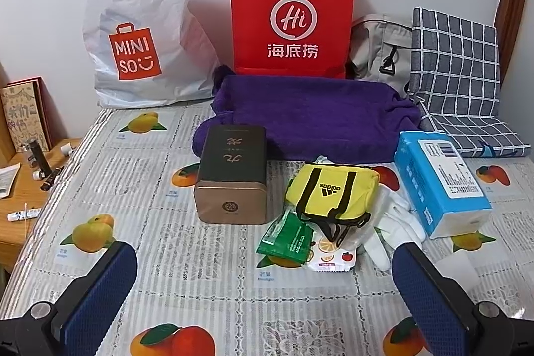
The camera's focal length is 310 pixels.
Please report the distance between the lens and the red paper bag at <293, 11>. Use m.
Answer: 0.513 m.
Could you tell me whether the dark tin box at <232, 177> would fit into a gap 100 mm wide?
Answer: Yes.
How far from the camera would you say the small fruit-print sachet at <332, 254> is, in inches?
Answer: 12.5 in.
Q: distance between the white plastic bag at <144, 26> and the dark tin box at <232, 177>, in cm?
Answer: 29.6 cm.
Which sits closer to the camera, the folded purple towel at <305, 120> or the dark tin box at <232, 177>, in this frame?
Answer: The dark tin box.
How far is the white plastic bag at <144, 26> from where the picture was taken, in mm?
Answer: 431 mm.
